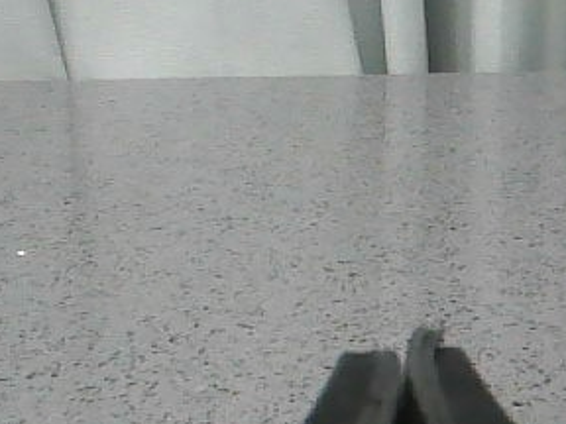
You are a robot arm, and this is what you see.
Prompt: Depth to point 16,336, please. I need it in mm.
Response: 341 mm

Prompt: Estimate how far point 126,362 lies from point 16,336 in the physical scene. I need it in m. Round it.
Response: 0.05 m

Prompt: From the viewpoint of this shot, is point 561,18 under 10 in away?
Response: no

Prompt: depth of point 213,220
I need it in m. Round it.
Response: 0.42 m

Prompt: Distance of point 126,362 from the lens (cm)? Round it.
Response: 32 cm

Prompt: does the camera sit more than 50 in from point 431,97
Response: no

